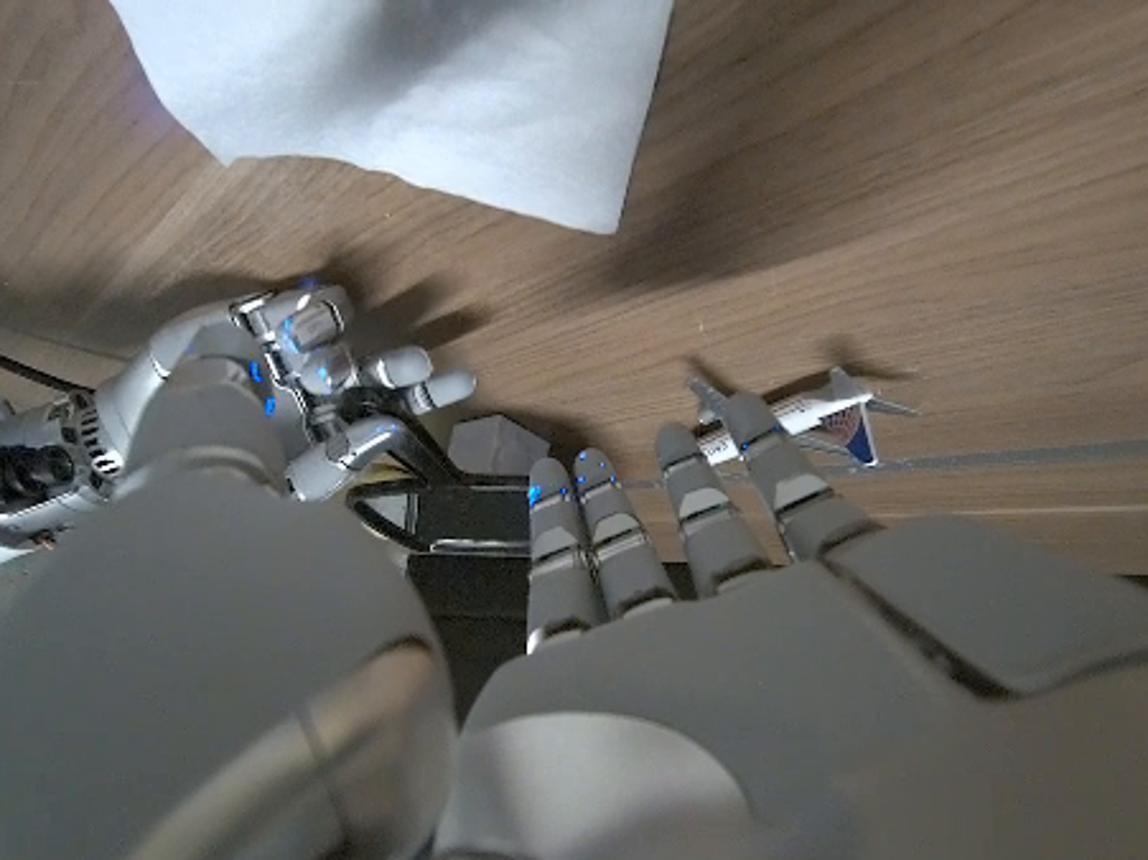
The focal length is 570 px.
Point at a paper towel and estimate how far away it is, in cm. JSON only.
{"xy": [477, 97], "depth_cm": 17.5}
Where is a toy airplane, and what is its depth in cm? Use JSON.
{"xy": [820, 416], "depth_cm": 27.2}
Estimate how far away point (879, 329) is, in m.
0.241
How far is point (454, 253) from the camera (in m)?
0.250
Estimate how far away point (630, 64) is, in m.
0.154
